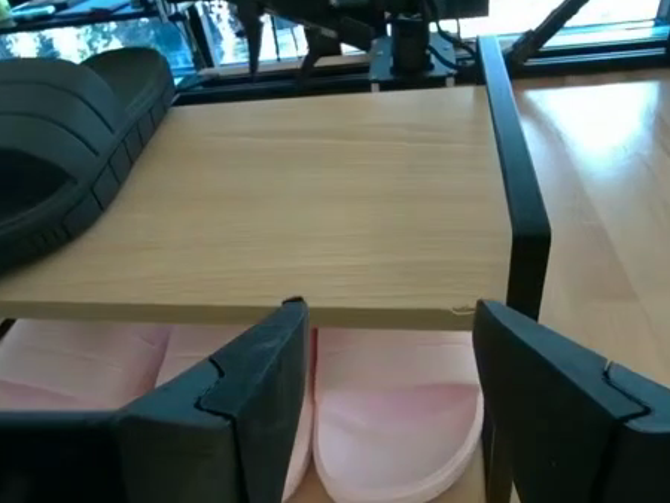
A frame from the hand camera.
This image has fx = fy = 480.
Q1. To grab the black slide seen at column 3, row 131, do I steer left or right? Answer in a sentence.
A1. Relative to the end effector, the black slide seen at column 3, row 131 falls on the left.

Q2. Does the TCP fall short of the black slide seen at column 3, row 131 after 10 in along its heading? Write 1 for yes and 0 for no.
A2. 0

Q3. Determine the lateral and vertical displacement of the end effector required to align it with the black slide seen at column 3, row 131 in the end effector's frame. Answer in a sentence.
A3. The sideways and vertical offset from the gripper's axis to the black slide seen at column 3, row 131 is 6.6 in left and 1.1 in up.

